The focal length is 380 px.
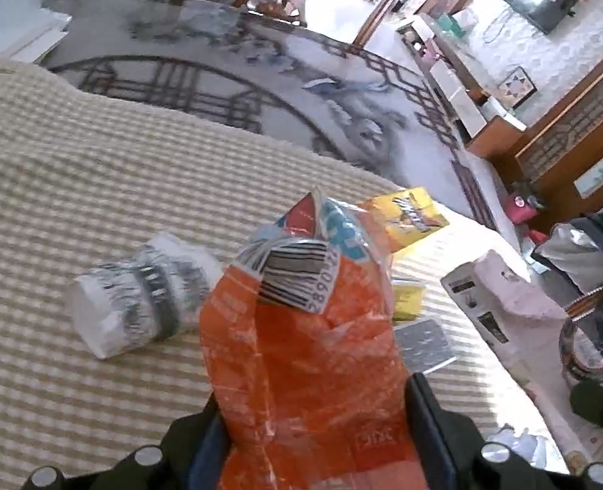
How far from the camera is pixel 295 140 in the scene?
396 mm

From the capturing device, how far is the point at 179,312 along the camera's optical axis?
20.4 cm

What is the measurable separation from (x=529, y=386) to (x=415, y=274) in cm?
21.1

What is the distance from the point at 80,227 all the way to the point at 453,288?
25.2 cm

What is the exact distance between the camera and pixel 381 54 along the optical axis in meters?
2.920

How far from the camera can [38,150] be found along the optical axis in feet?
0.795

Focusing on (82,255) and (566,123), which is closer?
(82,255)

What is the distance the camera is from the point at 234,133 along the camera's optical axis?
0.358 metres

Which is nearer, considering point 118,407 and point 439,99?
point 118,407

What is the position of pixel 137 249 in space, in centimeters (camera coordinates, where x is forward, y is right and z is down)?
(25.0, -11.7, 0.1)

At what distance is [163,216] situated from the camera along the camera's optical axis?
275 millimetres

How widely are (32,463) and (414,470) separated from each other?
0.202 meters

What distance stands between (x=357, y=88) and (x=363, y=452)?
21.53 inches

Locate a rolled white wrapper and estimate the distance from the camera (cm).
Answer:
(137, 293), 18.8 cm

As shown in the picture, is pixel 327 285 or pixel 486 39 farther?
pixel 486 39

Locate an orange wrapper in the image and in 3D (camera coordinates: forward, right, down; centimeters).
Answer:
(309, 393), at (8.9, 0.2, 3.7)

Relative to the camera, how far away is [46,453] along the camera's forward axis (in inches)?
5.99

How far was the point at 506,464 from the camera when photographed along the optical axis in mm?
63

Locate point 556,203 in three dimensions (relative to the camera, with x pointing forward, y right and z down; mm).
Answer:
(2120, 1720, -331)
